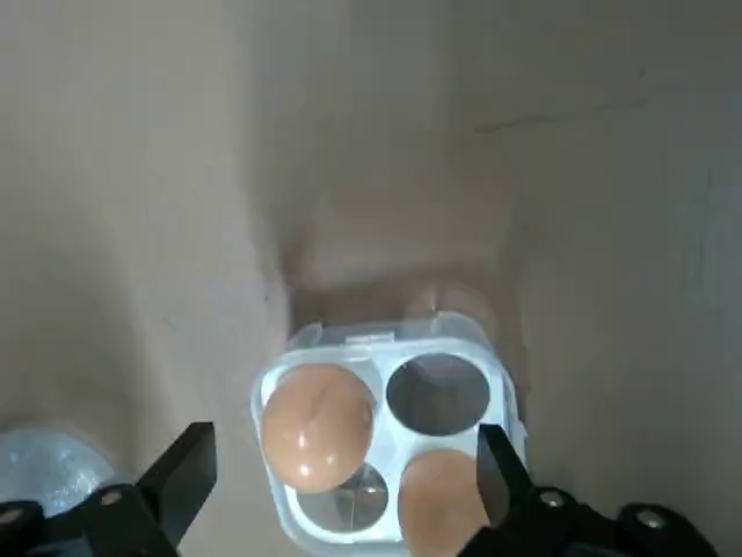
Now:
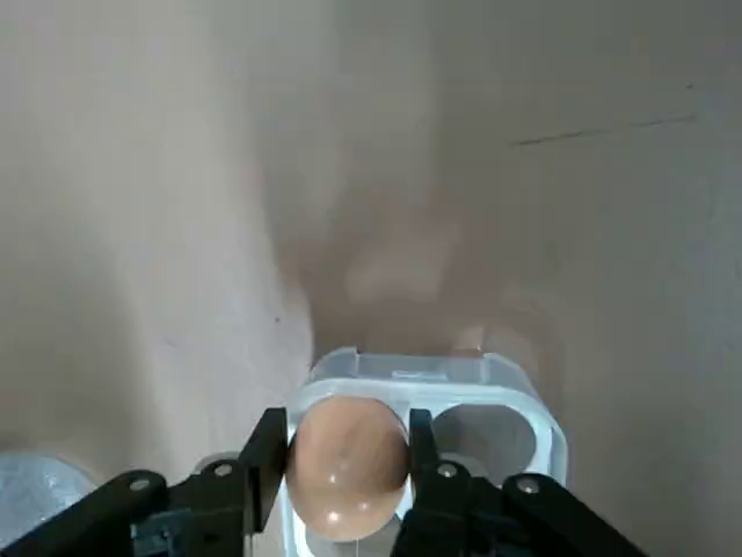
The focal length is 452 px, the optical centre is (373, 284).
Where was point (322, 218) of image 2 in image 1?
[302, 203]
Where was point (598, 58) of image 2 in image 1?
[552, 46]
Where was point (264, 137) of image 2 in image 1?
[245, 128]
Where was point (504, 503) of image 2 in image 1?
on the gripper
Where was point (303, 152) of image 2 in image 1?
[281, 141]
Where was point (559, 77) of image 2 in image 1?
[516, 64]
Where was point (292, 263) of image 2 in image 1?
[276, 246]
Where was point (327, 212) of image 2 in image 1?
[306, 197]
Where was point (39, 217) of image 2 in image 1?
[39, 208]
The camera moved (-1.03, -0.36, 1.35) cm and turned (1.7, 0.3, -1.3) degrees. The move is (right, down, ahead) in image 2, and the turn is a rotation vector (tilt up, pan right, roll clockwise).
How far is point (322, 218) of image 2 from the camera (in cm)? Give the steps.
Same point in image 1: (302, 203)
Lens distortion: small
Corrected for the turn = (302, 203) rotated by (-1.7, -0.3, 1.3) degrees = (302, 215)
Shift in x = 302 − 322 = -20 px
Pixels from centre = 302 − 373 = -71 px
Depth = (focal length × move right − pixels from centre × move ahead) ÷ shift = (452 × (-1.03) − (-71) × 1.35) ÷ (-20) = (-465.56 − (-95.85)) ÷ (-20) = -369.71 ÷ (-20) = 18.5 cm
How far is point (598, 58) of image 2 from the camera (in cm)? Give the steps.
Same point in image 1: (552, 46)
Lens distortion: small
Corrected for the turn = (552, 46) rotated by (-1.7, -0.3, 1.3) degrees = (552, 67)
Shift in x = 552 − 598 = -46 px
Pixels from centre = 552 − 373 = 179 px
Depth = (focal length × move right − pixels from centre × move ahead) ÷ shift = (452 × (-1.03) − 179 × 1.35) ÷ (-46) = (-465.56 − 241.65) ÷ (-46) = -707.21 ÷ (-46) = 15.4 cm
